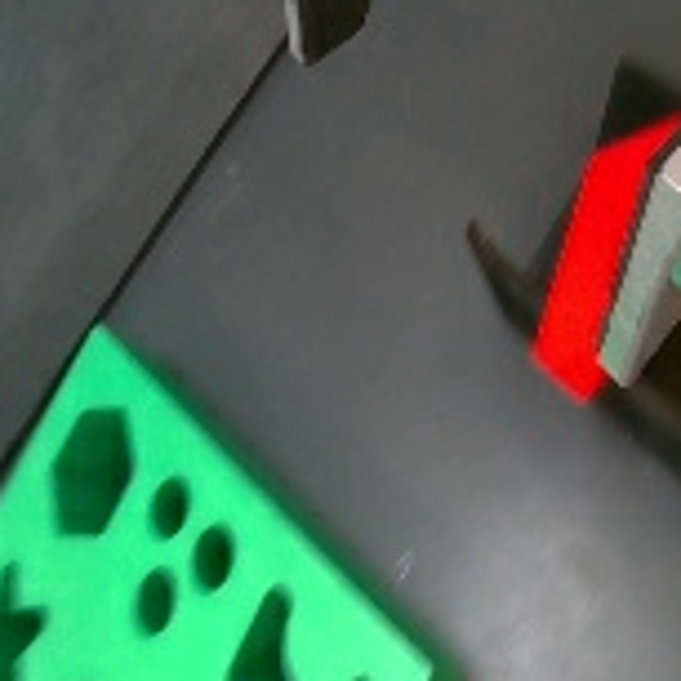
How far off is the spot at pixel column 349, row 478 from whoever took this picture? Answer in cm.
35.7 cm
From the camera, how far is the spot at pixel column 549, row 580? Answer in cm.
30.3 cm
closest to cam between the spot at pixel column 189, row 109 and the spot at pixel column 656, row 442?
the spot at pixel column 656, row 442
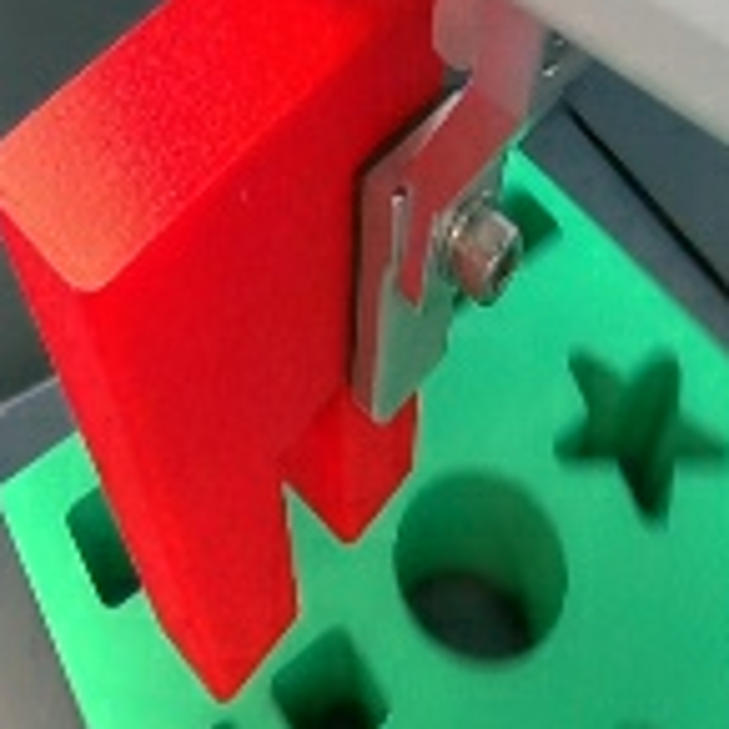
How far off is the spot at pixel column 600, row 570 from whoever took this picture? Answer in cm.
24.2 cm
From the camera, how far is the spot at pixel column 284, row 77? Answer in cm.
10.9 cm
closest to cam between the spot at pixel column 449, row 560 and the spot at pixel column 103, row 118?
the spot at pixel column 103, row 118
